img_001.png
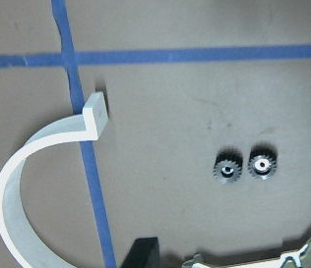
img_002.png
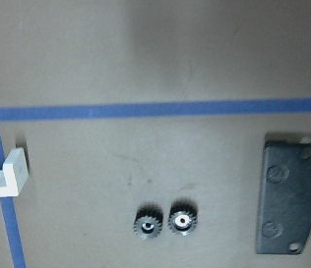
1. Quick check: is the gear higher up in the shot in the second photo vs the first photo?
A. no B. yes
A.
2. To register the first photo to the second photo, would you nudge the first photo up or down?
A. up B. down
B.
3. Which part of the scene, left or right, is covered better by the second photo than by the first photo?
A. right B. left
A.
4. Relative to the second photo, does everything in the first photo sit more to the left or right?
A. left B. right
B.
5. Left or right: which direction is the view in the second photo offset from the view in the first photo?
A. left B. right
B.
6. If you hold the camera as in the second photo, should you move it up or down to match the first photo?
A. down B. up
A.
